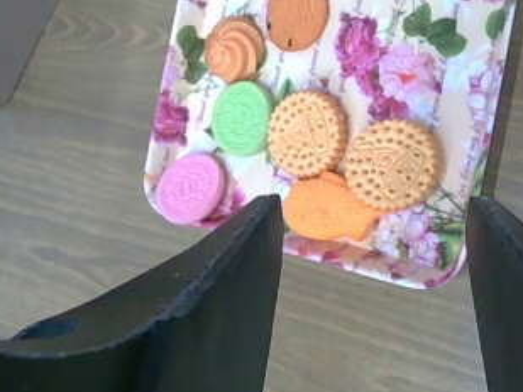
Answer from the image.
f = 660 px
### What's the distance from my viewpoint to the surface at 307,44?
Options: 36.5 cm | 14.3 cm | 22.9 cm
36.5 cm

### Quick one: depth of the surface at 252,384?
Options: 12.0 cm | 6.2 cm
12.0 cm

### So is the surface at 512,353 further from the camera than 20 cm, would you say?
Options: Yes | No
No

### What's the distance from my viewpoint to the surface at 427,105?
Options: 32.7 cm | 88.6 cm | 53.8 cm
32.7 cm

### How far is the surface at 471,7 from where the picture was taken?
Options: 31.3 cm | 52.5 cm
31.3 cm

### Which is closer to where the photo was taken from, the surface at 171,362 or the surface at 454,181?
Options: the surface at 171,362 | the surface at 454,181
the surface at 171,362

